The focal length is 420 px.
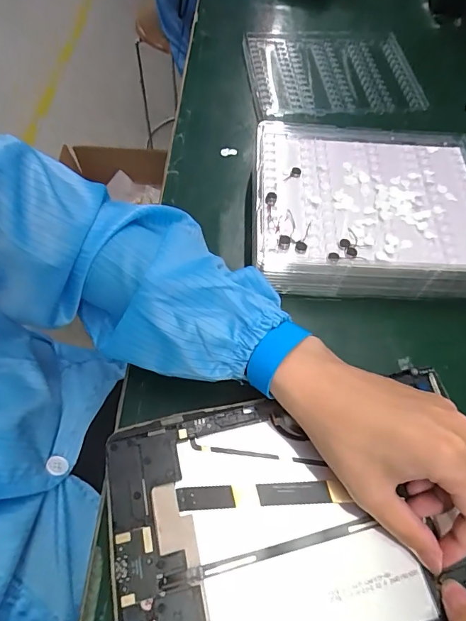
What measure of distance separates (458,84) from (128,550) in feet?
2.296

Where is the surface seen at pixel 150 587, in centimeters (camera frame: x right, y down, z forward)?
(-4.7, 15.8, 23.9)

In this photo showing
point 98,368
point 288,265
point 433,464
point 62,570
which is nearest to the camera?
point 433,464

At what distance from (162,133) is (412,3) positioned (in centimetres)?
108.8

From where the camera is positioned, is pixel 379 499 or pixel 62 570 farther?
pixel 62 570

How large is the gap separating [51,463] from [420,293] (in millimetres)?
368

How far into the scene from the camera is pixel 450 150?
1.344ft

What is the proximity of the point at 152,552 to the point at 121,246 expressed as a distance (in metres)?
0.209

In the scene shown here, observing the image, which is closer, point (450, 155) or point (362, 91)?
point (450, 155)

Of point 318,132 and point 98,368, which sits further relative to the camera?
point 98,368

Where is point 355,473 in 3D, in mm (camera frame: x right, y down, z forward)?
(71, 94, 237)

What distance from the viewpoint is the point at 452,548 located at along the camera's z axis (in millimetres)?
237

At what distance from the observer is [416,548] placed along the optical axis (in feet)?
0.788

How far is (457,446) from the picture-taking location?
21.8 cm

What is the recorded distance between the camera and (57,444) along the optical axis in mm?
402

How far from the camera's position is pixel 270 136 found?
16.04 inches

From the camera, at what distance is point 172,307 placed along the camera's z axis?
0.267m

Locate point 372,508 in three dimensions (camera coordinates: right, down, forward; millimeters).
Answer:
(81, 115, 239)

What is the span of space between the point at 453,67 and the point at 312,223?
17.50 inches

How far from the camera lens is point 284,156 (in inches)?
15.65

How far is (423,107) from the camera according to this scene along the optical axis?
50.7 centimetres

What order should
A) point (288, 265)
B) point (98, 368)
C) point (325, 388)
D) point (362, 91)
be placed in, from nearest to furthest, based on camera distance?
point (325, 388) → point (288, 265) → point (98, 368) → point (362, 91)

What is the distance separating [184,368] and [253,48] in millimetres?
491
